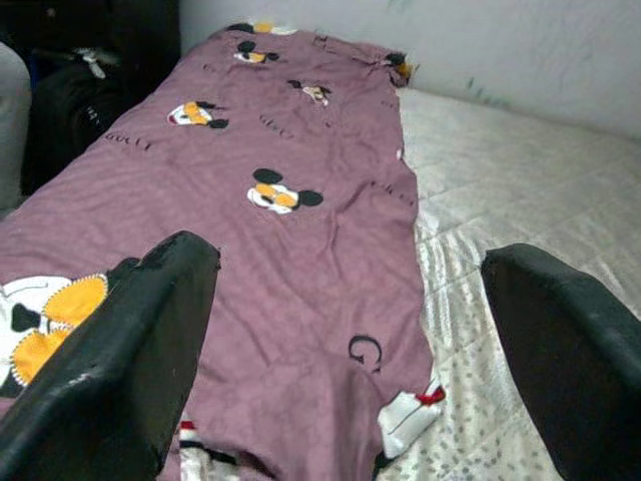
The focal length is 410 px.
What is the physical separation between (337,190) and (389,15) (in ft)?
2.62

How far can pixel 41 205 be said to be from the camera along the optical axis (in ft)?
2.05

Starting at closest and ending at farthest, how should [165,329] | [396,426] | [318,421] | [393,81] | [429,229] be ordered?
[165,329] < [318,421] < [396,426] < [429,229] < [393,81]

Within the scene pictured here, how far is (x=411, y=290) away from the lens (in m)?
0.58

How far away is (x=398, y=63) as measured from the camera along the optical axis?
1.28 meters

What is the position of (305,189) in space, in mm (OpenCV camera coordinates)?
(-25, -89, 766)

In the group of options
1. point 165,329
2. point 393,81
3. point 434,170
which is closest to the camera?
point 165,329

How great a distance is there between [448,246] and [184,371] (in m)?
0.70

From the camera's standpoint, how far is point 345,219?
706mm

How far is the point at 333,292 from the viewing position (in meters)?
0.57

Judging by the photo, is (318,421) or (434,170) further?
(434,170)

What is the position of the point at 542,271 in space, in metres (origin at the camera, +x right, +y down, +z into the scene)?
(0.044, 0.007, 0.079)

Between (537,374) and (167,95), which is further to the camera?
(167,95)

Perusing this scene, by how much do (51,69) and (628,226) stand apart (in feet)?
4.76

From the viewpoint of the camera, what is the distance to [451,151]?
1.04m

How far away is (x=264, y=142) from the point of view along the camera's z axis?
0.87 m

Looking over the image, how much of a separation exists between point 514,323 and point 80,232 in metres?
0.63

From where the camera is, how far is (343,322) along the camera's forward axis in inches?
20.99

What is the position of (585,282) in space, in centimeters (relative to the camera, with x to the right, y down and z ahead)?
(4.8, 0.8, 7.4)

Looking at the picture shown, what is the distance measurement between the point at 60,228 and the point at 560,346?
2.178 ft

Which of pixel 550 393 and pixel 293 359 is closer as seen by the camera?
pixel 550 393

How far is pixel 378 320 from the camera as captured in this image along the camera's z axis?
0.54 meters

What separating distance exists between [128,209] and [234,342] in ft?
1.00
